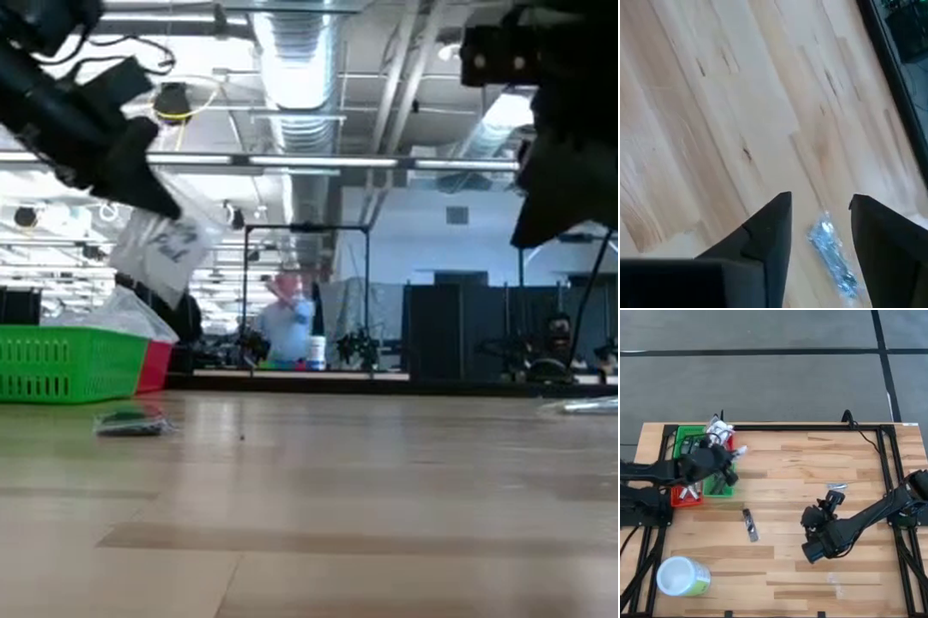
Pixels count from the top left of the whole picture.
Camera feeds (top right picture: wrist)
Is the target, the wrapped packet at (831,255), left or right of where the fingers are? Should be right.
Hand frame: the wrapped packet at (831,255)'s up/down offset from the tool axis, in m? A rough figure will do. Should be 0.13 meters down.
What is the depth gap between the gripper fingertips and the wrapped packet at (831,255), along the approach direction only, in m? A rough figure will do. Roughly 0.13 meters.
